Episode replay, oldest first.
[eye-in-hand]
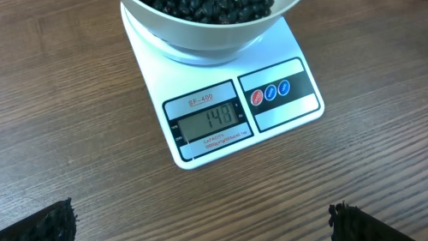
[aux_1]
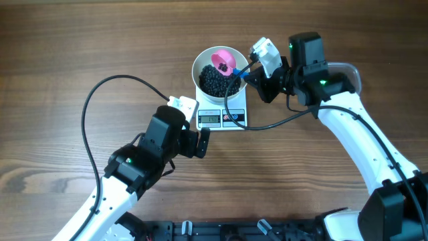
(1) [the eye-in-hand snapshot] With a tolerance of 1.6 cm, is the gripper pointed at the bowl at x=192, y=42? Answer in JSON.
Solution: {"result": false}
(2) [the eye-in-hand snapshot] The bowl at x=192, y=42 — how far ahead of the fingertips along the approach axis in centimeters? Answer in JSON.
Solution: {"result_cm": 13.1}
